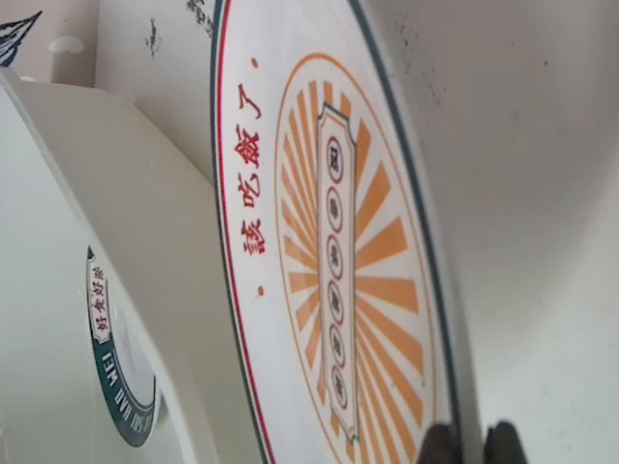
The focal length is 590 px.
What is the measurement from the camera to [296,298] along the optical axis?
0.203 meters

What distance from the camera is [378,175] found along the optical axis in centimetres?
13.3

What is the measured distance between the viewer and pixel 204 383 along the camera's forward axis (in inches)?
10.27

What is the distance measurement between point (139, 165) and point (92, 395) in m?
0.332

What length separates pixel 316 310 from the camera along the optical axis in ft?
0.616

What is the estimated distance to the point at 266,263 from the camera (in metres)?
0.222

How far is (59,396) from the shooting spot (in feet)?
2.199

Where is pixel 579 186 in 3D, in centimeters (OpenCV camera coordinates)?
(8.9, -1.3, 18.3)

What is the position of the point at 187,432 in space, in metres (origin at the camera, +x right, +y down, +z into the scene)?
(-0.039, 0.065, 0.248)

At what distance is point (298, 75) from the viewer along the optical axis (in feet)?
0.550

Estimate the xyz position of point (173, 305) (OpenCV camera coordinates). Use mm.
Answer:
(-54, 27, 290)

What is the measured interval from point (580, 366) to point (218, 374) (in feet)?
0.466

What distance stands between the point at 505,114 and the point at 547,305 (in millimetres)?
66

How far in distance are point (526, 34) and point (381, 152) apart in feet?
0.318

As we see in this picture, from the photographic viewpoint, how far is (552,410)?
21.1 cm

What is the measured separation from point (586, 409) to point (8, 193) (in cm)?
54.4

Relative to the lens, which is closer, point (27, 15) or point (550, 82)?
point (550, 82)

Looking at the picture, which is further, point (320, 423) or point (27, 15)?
point (27, 15)

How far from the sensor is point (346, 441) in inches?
7.13

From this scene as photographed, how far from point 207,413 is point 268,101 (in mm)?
119
